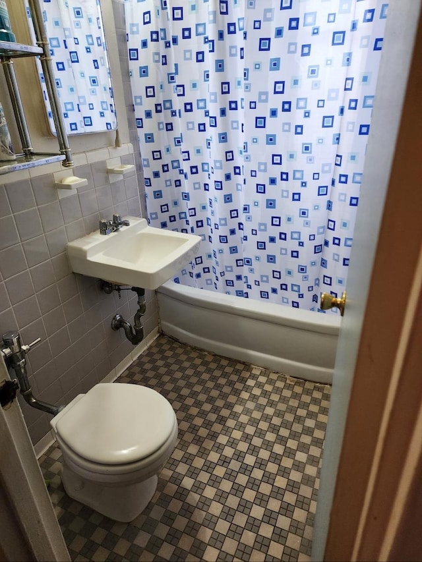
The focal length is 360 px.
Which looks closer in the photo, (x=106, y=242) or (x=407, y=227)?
(x=407, y=227)

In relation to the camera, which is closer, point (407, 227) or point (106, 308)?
point (407, 227)

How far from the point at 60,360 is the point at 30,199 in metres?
0.74

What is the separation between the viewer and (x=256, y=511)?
1.42m

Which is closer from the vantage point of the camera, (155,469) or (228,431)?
(155,469)

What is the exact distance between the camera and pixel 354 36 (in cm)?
147

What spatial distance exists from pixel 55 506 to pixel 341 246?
171 cm

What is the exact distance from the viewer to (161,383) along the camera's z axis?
2.05 m

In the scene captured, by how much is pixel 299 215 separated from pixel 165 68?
1038 millimetres

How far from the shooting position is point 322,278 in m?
1.98

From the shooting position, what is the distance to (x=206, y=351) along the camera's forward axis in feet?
7.49

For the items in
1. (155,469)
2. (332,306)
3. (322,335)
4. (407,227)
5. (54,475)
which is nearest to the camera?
(407,227)

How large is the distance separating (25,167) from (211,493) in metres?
1.41

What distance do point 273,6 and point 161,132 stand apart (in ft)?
2.62

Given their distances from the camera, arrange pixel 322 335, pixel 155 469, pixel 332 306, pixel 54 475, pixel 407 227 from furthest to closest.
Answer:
pixel 322 335 > pixel 54 475 > pixel 155 469 > pixel 332 306 > pixel 407 227

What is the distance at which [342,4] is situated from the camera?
4.76 ft

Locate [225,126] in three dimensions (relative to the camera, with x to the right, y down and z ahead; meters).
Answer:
(0.08, -0.79, 1.86)

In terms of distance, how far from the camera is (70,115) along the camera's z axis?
1.61 metres

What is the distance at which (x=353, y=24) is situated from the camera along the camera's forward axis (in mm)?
1461

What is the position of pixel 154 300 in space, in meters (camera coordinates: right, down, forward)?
(-0.37, 0.12, 2.36)

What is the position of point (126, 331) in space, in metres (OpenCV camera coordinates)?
(-0.45, 0.27, 1.96)

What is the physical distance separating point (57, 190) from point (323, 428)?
163 centimetres

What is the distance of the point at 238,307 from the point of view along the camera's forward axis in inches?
79.0
